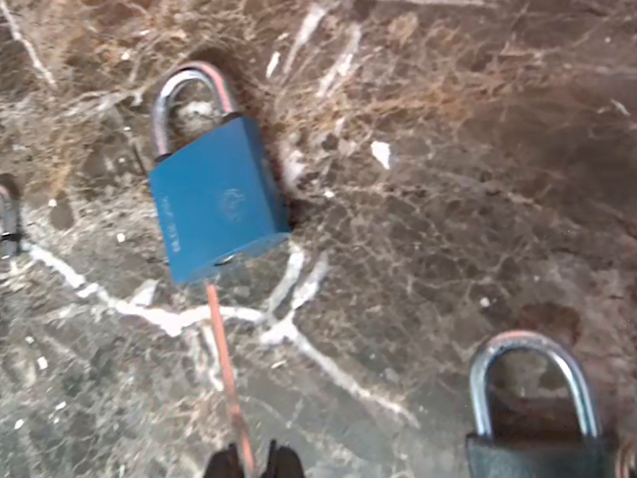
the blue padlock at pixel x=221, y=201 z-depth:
16.7 cm
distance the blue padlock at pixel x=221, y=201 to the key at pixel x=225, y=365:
5.1 cm
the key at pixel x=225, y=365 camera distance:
17.8 cm
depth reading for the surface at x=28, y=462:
22.4 cm
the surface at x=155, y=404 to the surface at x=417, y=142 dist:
12.6 cm
